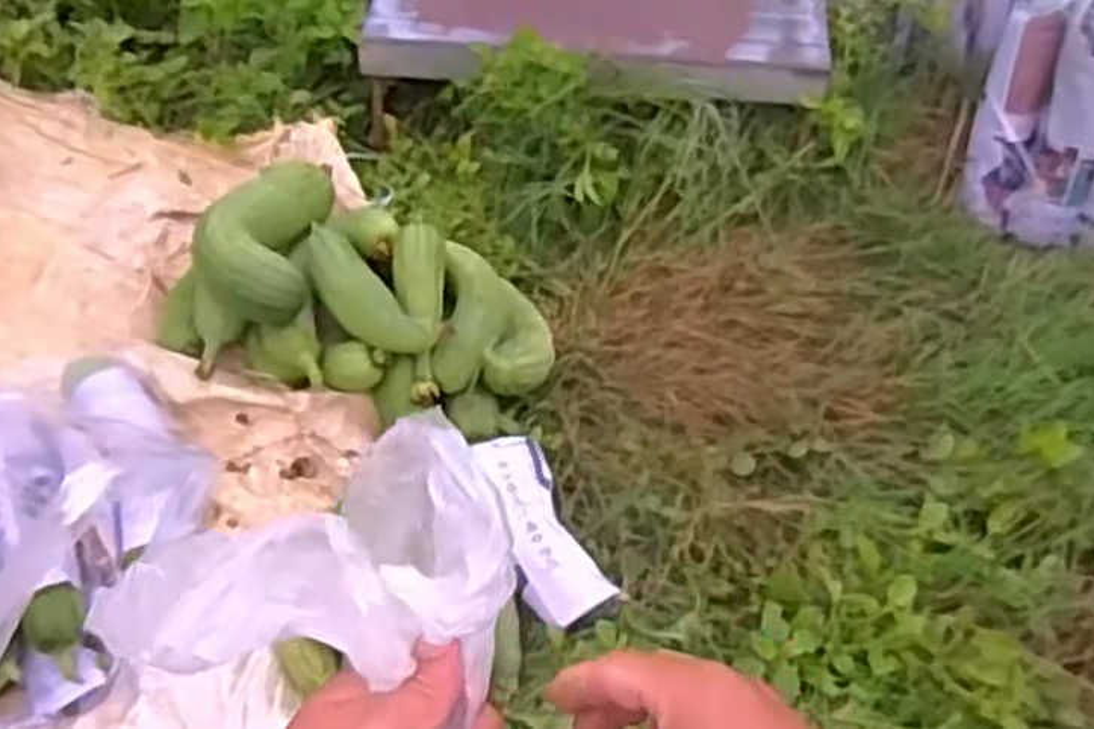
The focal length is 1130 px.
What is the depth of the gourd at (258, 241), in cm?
103.8
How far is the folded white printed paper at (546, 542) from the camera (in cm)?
94.8
